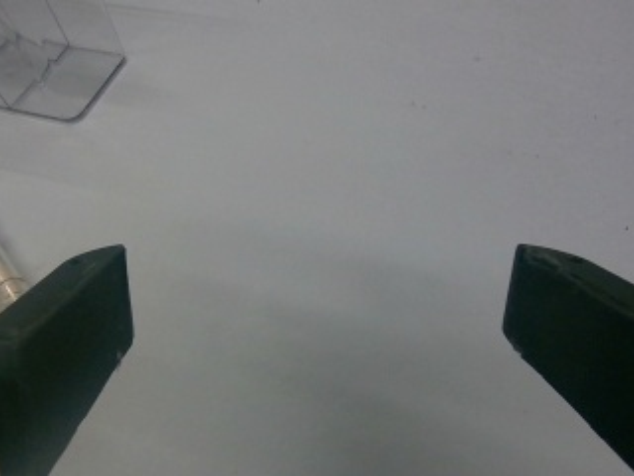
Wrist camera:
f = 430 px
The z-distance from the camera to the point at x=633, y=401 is 0.069 meters.
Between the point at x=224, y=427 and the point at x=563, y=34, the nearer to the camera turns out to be the point at x=224, y=427.
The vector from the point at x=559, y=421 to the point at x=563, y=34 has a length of 0.213 meters.
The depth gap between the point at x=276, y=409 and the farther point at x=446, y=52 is 0.101 meters.
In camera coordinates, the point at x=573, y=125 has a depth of 0.218 meters.
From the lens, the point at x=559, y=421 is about 0.147 meters away.
